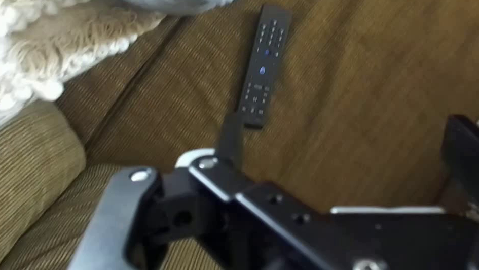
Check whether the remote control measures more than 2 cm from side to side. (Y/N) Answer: Y.
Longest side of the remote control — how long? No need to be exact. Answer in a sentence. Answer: That's around 18 cm.
